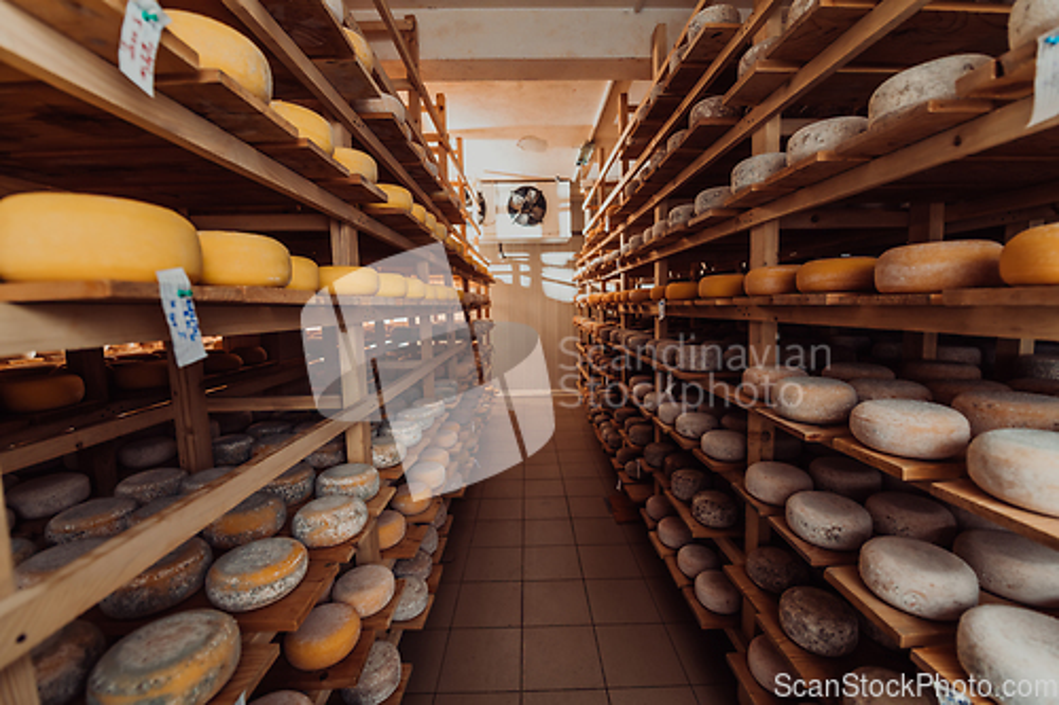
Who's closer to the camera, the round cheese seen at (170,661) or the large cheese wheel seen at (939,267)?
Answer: the round cheese
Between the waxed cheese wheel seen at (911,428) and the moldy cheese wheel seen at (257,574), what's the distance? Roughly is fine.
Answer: 1385 millimeters
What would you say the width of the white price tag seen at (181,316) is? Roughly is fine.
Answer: 42 millimeters
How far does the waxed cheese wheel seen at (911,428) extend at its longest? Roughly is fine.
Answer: 249 millimeters
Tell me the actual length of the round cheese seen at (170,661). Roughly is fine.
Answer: 259 millimeters
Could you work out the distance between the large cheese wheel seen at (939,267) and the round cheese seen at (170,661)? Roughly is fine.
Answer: 1535 millimeters
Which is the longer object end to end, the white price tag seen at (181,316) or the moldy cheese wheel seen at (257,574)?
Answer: the moldy cheese wheel
